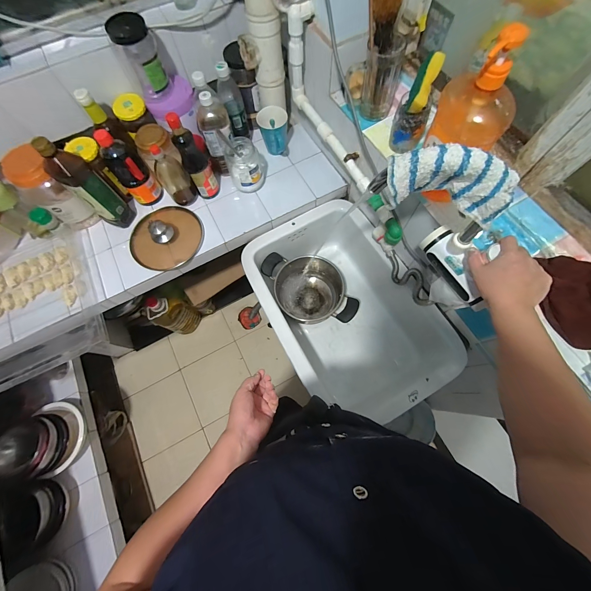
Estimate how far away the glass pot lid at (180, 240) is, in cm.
76.1
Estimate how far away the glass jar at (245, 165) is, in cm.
77.8
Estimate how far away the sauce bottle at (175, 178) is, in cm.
74.8
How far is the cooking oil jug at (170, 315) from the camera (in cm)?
125.8
